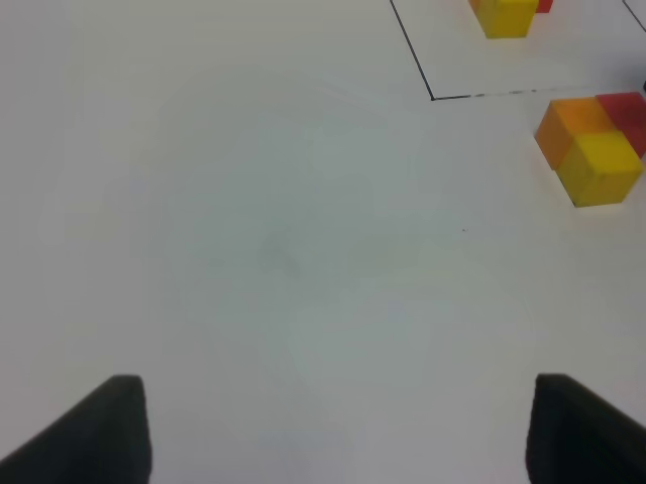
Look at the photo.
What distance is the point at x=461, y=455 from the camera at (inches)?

Approximately 13.9 inches

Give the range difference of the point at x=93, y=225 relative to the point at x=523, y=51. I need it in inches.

Approximately -5.3 inches

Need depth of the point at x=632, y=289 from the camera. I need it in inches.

Approximately 16.6 inches

